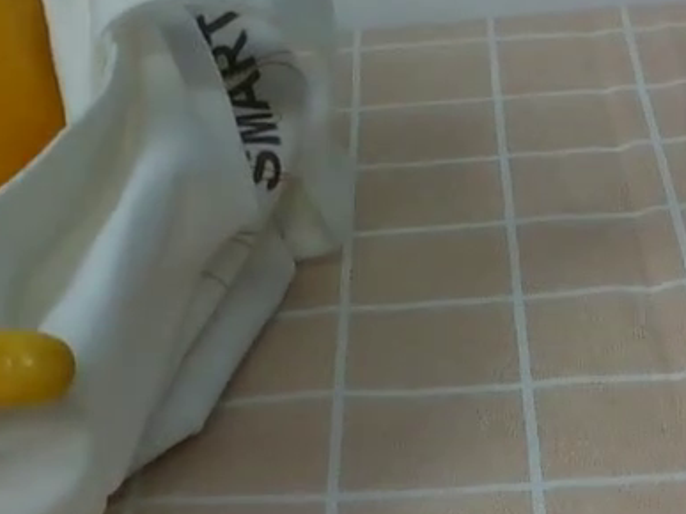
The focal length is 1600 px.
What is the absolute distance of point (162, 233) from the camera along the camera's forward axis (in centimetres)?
36.4

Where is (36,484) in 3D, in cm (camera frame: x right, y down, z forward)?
(-6.7, 4.9, 34.6)

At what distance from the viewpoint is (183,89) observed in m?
0.382

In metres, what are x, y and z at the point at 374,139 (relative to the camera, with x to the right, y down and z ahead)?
(0.011, -0.039, 0.534)

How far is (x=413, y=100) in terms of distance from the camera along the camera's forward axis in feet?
1.821

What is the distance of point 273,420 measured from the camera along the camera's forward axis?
411 mm

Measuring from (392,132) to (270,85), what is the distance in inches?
4.73

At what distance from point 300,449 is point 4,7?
0.425ft

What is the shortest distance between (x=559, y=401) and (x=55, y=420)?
135 mm

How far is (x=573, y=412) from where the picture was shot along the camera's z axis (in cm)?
40.6

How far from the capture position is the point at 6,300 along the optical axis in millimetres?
330

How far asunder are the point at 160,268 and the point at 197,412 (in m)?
0.050

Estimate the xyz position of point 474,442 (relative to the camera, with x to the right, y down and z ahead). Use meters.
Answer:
(0.033, 0.046, 0.398)

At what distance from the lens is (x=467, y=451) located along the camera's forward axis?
0.396 m

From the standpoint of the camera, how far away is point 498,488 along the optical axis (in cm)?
38.3

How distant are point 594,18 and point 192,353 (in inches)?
10.08

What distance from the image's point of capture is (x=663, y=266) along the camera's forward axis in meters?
0.458

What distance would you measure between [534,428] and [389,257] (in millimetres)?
90
